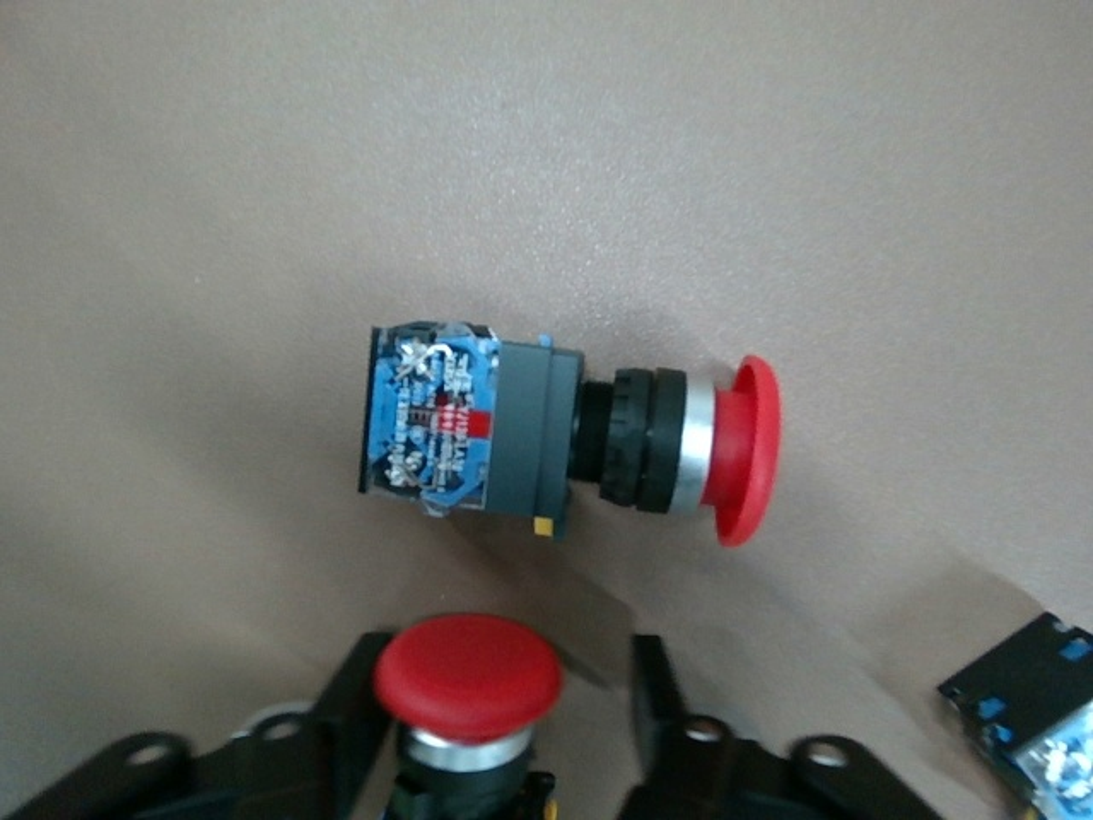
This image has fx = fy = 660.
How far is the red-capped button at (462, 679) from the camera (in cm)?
13.8
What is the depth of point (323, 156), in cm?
14.7
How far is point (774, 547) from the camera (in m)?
0.156
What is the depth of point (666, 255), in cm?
14.9
